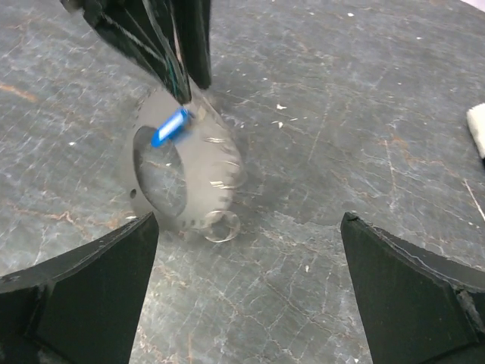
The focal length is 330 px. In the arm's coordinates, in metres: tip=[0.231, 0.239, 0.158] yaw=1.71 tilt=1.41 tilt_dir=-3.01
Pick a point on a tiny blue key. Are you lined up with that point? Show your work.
Tiny blue key: pixel (172, 128)
Going straight down, the gripper lands at: (242, 289)
Offset right in the image ≈ -0.065 m
Offset up in the image ≈ 0.127 m
Image right, in the arm's axes = (cos(yaw), sin(yaw)) = (cos(1.71), sin(1.71)) = (-0.139, 0.990)
Image up, in the arm's axes = (-sin(yaw), cos(yaw)) = (-0.990, -0.139)
Move = offset right × image right + offset up × image up = -0.065 × (-0.139, 0.990) + 0.127 × (-0.990, -0.139) = (-0.117, -0.082) m
New position = tip + move = (0.231, 0.239) + (-0.117, -0.082) = (0.114, 0.157) m
Distance to move = √((-0.117)² + (-0.082)²) = 0.143 m
Lined up (within 0.02 m)? 0.143 ≥ 0.02, so no
